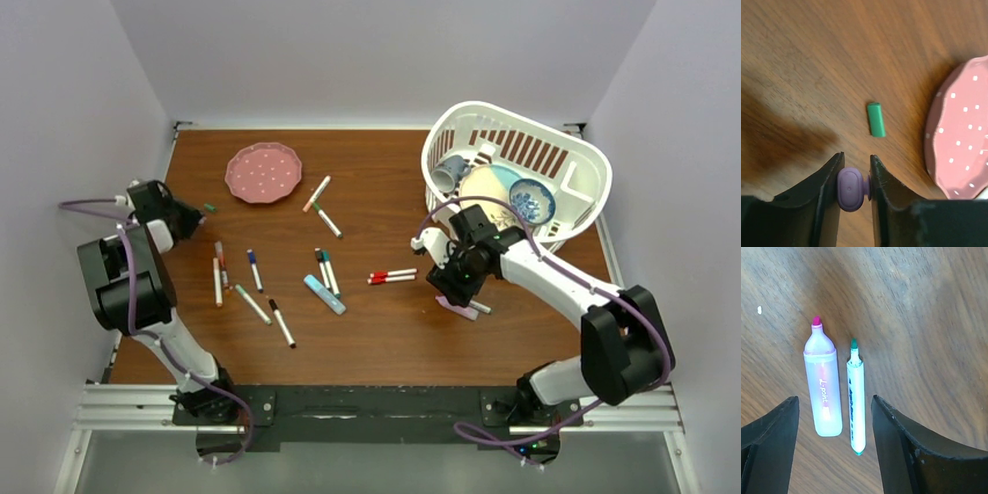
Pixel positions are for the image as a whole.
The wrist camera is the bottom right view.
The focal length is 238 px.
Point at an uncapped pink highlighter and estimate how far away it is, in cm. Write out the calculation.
Location: (822, 386)
Edge pixels: (806, 378), (838, 375)
Apparent span = sqrt((838 - 806)^2 + (378 - 375)^2) = 32 px
Physical span ≈ 2.4 cm
Depth = focal length * physical span / apparent span = 238 * 2.4 / 32 = 17.8 cm
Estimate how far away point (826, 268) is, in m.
0.151
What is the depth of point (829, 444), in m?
0.227
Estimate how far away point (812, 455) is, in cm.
23.4
